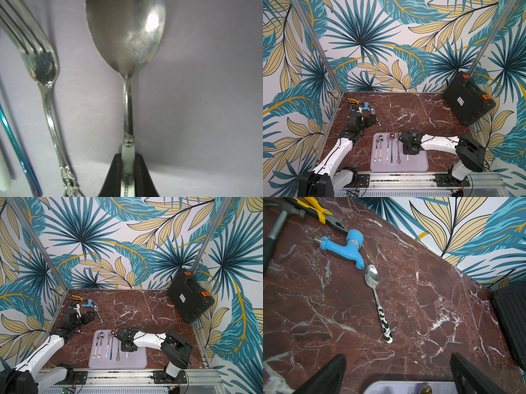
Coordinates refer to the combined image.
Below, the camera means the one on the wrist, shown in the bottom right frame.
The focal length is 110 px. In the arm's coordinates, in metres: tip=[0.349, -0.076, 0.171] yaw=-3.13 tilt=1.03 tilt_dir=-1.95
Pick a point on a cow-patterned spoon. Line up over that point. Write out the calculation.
Cow-patterned spoon: pixel (376, 302)
Spot straight below the gripper: (355, 354)
Offset right in the image ≈ 0.034 m
Offset up in the image ≈ 0.106 m
Image right, in the arm's axes = (cos(yaw), sin(yaw)) = (cos(-3.13), sin(-3.13)) = (-1.000, -0.012)
Image up, in the arm's axes = (-sin(yaw), cos(yaw)) = (0.012, -1.000)
Move = offset right × image right + offset up × image up = 0.034 × (-1.000, -0.012) + 0.106 × (0.012, -1.000) = (-0.033, -0.106) m
Target = tip + move = (0.349, -0.076) + (-0.033, -0.106) = (0.316, -0.182) m
Length of the move = √((-0.033)² + (-0.106)²) = 0.111 m
Lined up already (within 0.02 m)? 0.111 ≥ 0.02, so no
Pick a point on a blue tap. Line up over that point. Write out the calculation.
Blue tap: pixel (346, 246)
Spot straight below the gripper: (355, 354)
Offset right in the image ≈ -0.059 m
Offset up in the image ≈ 0.214 m
Image right, in the arm's axes = (cos(yaw), sin(yaw)) = (cos(-3.13), sin(-3.13)) = (-1.000, -0.012)
Image up, in the arm's axes = (-sin(yaw), cos(yaw)) = (0.012, -1.000)
Move = offset right × image right + offset up × image up = -0.059 × (-1.000, -0.012) + 0.214 × (0.012, -1.000) = (0.062, -0.213) m
Target = tip + move = (0.349, -0.076) + (0.062, -0.213) = (0.411, -0.289) m
Length of the move = √(0.062² + (-0.213)²) = 0.222 m
Lined up already (within 0.02 m)? 0.222 ≥ 0.02, so no
